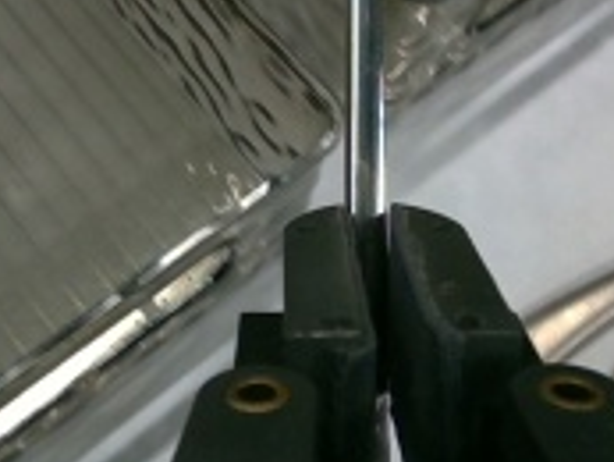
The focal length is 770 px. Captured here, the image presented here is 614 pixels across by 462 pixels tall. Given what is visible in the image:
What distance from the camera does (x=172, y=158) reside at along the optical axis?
0.25 meters

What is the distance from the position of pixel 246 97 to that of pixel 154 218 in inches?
2.14

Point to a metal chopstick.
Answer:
[363,5]

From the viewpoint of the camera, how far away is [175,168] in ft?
0.82

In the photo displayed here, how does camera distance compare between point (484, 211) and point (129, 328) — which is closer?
point (129, 328)

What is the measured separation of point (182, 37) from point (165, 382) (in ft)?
0.34

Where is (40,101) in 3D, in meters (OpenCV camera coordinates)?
(-0.088, -0.043, 0.254)

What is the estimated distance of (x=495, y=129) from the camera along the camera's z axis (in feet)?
0.88

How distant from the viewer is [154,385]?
0.749 ft

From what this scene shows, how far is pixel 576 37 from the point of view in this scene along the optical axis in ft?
0.93

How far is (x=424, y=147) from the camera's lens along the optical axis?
10.37 inches

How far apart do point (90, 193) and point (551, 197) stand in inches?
6.03

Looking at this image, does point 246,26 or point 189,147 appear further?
point 189,147

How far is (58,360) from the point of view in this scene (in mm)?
163

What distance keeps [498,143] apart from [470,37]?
0.136 ft

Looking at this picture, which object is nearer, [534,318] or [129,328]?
[129,328]

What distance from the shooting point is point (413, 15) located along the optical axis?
19.8 centimetres

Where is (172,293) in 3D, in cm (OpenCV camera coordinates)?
(-3.1, 1.4, 17.8)
